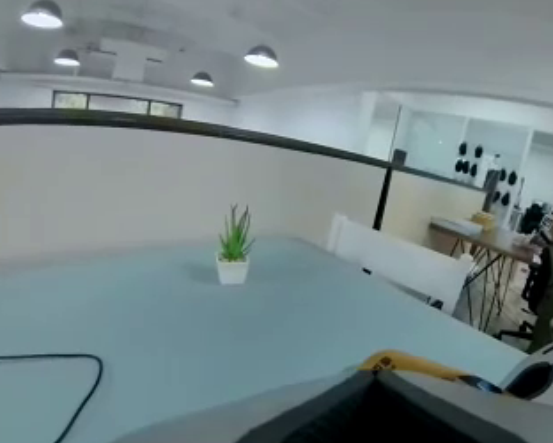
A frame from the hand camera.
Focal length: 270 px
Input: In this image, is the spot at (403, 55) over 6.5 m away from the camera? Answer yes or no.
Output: no
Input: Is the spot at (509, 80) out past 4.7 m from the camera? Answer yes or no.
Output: no
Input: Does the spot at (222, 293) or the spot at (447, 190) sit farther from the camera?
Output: Probably the spot at (447, 190).
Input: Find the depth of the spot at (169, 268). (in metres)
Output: Maybe 0.5 m.
